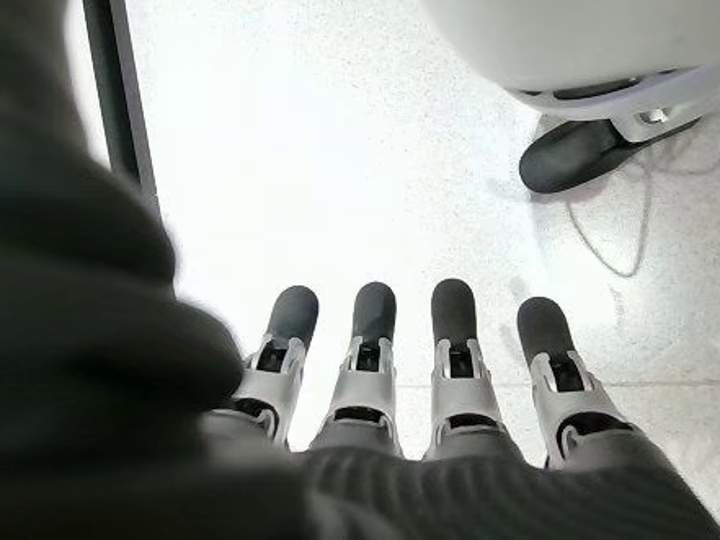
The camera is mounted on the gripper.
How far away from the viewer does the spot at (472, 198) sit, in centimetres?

59 centimetres

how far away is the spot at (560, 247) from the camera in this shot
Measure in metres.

0.55 metres

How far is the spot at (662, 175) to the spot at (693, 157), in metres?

0.03 metres

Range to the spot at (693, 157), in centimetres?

49 centimetres

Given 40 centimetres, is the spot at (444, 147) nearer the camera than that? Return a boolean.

false

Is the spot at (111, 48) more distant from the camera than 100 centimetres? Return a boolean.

false

